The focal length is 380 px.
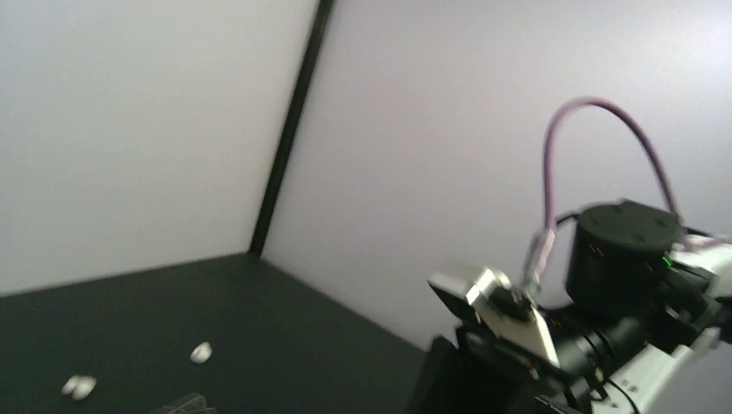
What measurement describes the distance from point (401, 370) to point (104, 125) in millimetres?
646

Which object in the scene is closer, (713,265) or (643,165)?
(713,265)

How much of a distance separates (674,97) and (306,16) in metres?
0.756

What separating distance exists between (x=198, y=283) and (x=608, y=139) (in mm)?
813

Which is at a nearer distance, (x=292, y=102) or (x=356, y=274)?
(x=356, y=274)

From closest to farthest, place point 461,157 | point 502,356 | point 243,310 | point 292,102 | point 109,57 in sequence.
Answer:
point 502,356, point 109,57, point 243,310, point 461,157, point 292,102

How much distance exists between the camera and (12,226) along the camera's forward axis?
1.741 feet

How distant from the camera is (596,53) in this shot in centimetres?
65.8

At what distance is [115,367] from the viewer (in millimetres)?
477

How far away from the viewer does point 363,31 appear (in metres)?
0.865

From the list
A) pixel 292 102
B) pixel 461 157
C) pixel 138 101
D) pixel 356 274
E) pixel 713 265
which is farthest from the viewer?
pixel 292 102

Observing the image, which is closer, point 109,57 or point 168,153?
point 109,57

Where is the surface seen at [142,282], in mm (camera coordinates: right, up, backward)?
(-416, -133, -685)

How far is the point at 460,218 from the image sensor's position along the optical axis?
0.772 metres

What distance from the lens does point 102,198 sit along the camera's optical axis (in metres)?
0.624

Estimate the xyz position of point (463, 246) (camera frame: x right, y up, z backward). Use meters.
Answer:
(0.194, -0.074, -0.769)

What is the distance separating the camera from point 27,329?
0.493 m

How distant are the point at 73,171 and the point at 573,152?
2.739 feet

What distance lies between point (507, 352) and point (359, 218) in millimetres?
660

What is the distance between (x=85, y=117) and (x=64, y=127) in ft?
0.101

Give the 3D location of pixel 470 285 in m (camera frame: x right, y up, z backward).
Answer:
(0.059, -0.044, -0.218)

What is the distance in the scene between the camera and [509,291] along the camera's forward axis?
8.23 inches

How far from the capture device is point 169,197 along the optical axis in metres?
0.736
